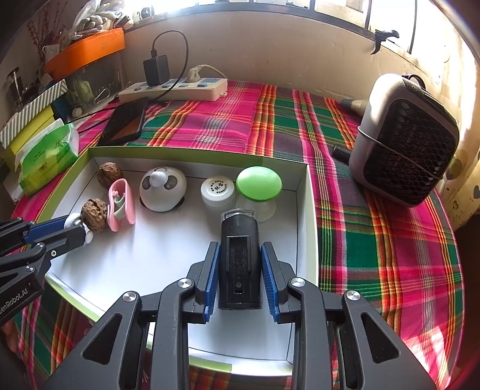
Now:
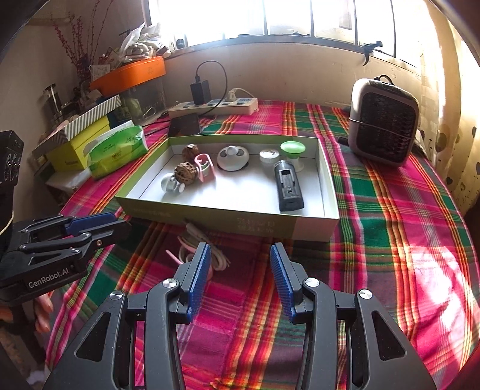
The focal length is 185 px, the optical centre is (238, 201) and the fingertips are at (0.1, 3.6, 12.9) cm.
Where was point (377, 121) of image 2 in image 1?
[400, 145]
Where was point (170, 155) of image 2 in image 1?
[94, 171]
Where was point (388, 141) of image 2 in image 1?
[409, 176]
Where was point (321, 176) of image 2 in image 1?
[302, 238]
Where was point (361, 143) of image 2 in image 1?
[370, 172]
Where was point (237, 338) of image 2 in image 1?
out of view
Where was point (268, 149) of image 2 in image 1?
[219, 178]
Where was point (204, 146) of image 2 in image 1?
[131, 163]
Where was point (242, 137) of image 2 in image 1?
[183, 152]
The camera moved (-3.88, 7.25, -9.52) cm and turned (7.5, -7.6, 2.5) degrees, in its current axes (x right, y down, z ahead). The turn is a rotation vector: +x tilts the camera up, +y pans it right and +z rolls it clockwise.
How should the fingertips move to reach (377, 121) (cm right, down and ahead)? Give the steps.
Match in image 1: (400, 145)
Lens distortion: significant, but it mostly cancels in the depth
With the camera's turn undone = (400, 145) rotated by (-7.5, 7.6, -2.5) degrees = (440, 157)
Disparity in x = 440 - 377 = 63 px
Pixels from centre = 440 - 238 = 202 px
Depth = (focal length × move right - pixels from centre × move ahead) / disparity = (185 × (-3.88) - 202 × (-9.52)) / 63 = (-717.8 - (-1923.04)) / 63 = 1205.24 / 63 = 19.1 cm
Right of the camera ≈ 19.9 cm
Down from the camera ≈ -11.5 cm
From the fingertips = (right, down, depth) - fingertips = (19.9, -11.5, 19.1) - (0.1, 3.6, 12.9) = (19.8, -15.1, 6.2) cm
Between the fingers? no
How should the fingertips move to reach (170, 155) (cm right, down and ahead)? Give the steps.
Match in image 1: (94, 171)
Lens distortion: significant, but it mostly cancels in the depth
With the camera's turn undone = (94, 171) rotated by (-7.5, 7.6, -2.5) degrees = (131, 202)
Disparity in y = 202 - 155 = 47 px
Pixels from centre = 202 - 201 = 1 px
Depth = (focal length × move down - pixels from centre × move ahead) / disparity = (185 × 7.25 - 1 × (-9.52)) / 47 = (1341.25 - (-9.52)) / 47 = 1350.77 / 47 = 28.7 cm
Right of the camera ≈ -11.3 cm
Down from the camera ≈ -7.6 cm
From the fingertips = (right, down, depth) - fingertips = (-11.3, -7.6, 28.7) - (0.1, 3.6, 12.9) = (-11.4, -11.2, 15.8) cm
Between the fingers? no
